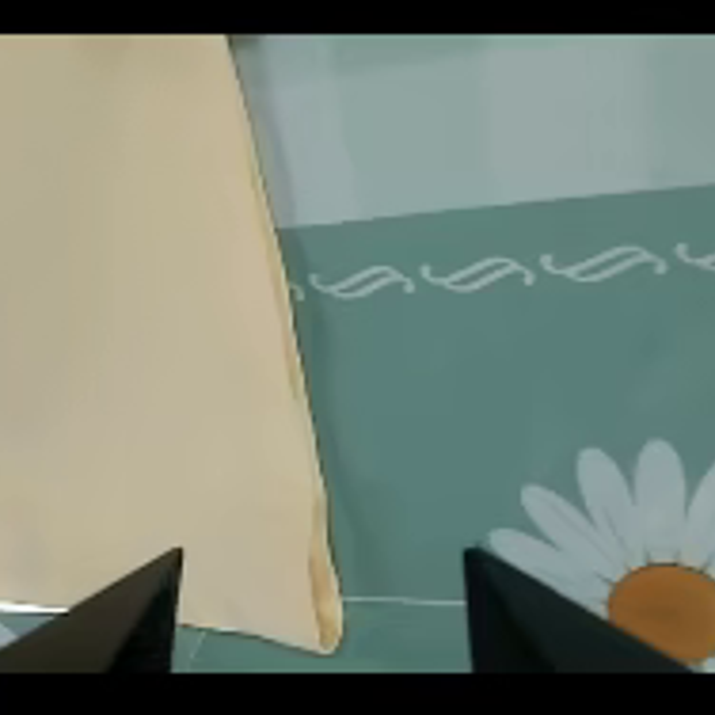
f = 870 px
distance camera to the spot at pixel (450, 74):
10.0 in
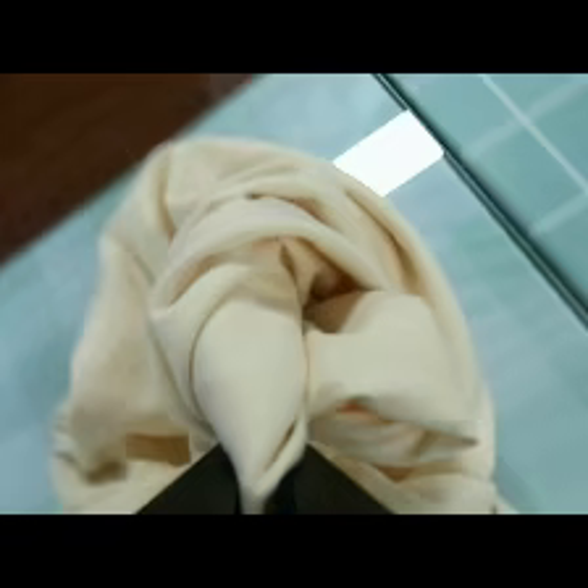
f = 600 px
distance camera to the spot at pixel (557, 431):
10.2 in
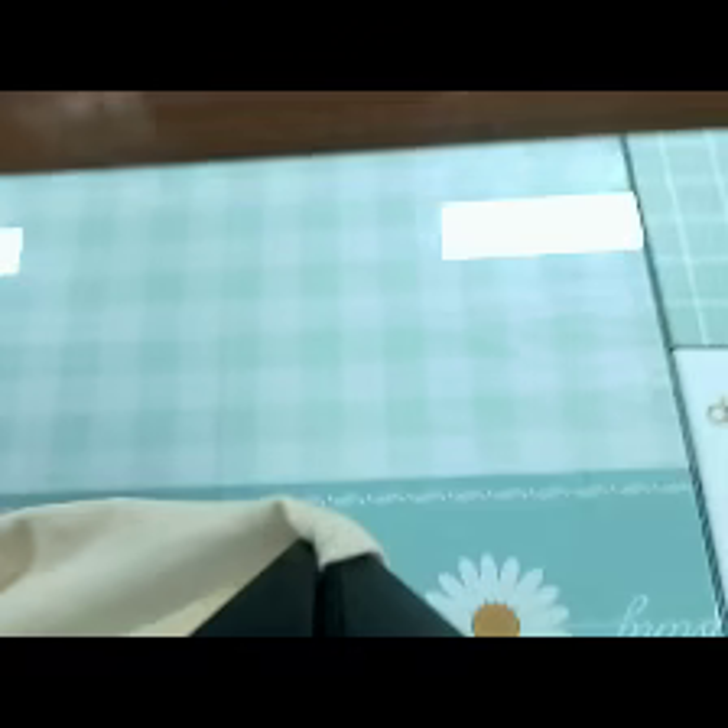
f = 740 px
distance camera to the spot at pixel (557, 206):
30.4 in
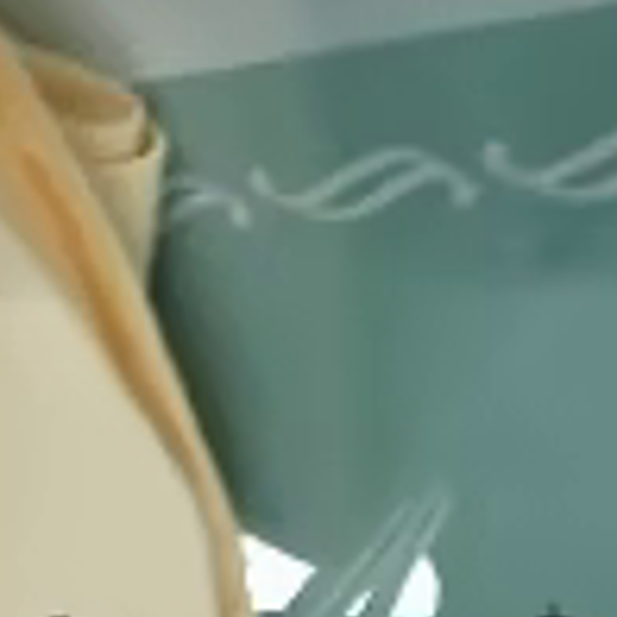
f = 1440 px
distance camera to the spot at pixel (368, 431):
8.9 in
